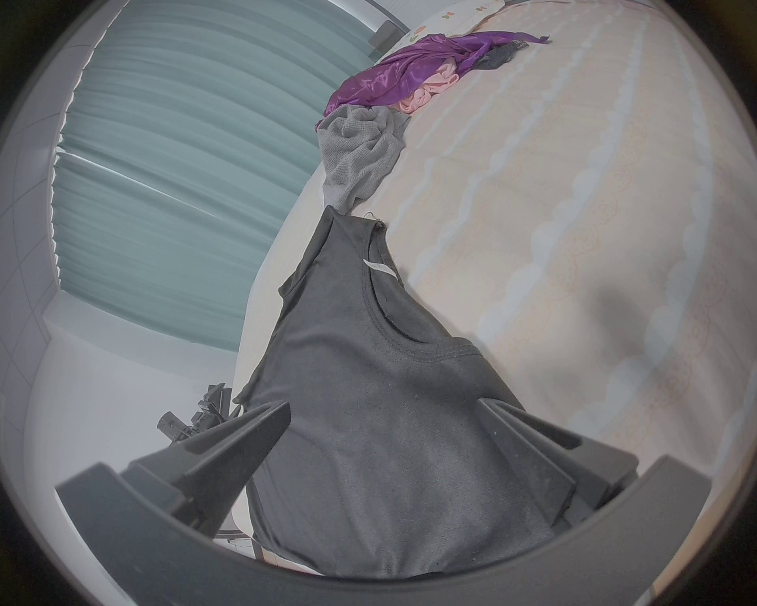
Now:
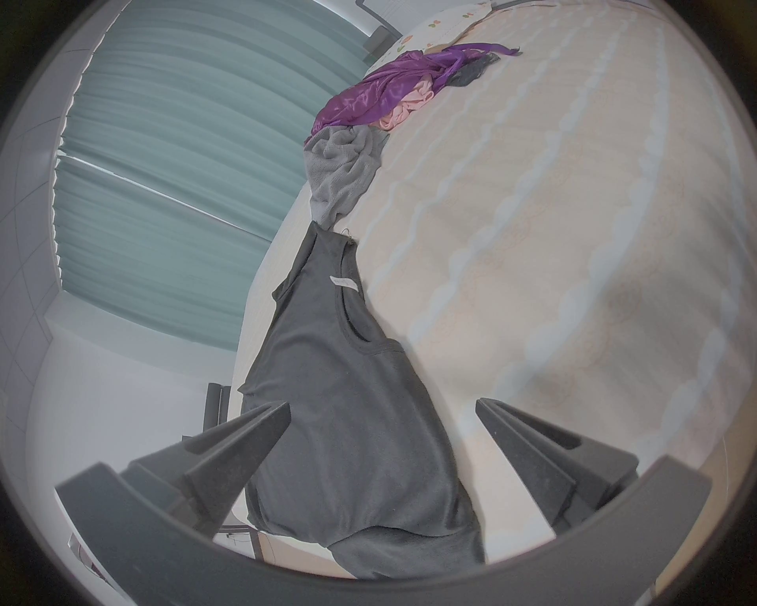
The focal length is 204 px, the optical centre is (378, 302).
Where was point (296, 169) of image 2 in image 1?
[300, 165]
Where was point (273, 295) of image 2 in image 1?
[280, 291]
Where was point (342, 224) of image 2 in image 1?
[363, 209]
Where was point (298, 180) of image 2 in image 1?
[302, 177]
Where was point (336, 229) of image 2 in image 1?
[356, 213]
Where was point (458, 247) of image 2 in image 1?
[537, 222]
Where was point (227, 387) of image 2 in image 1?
[228, 389]
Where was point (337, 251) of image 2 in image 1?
[363, 234]
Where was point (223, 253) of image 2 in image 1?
[225, 252]
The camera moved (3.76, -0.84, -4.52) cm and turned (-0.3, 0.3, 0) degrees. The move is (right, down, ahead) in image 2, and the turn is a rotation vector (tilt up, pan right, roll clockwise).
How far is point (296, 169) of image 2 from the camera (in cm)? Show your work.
Same point in image 1: (300, 165)
Lens distortion: too large to triangulate
Estimated depth: about 126.3 cm
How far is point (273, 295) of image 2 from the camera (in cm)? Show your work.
Same point in image 1: (280, 291)
Lens distortion: small
Corrected for the turn = (280, 291) rotated by (0.3, -0.3, 0) degrees = (279, 290)
Parallax in x = 279 - 273 = 6 px, too small to triangulate
Estimated depth: about 41.0 cm
